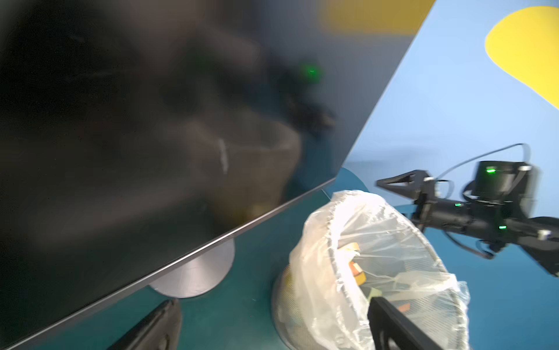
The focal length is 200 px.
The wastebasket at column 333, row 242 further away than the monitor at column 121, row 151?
yes
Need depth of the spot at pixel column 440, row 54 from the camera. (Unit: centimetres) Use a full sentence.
The distance from the camera to the spot at pixel column 440, row 54 is 47.4 cm.
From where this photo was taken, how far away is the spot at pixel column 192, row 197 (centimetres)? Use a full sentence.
The distance from the camera to the spot at pixel column 192, row 197 is 17.4 cm.
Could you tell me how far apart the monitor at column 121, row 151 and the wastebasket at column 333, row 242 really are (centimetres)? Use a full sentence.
A string stretched from the monitor at column 121, row 151 to the wastebasket at column 333, row 242 would measure 22.3 cm.
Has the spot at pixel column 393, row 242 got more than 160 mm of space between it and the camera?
yes
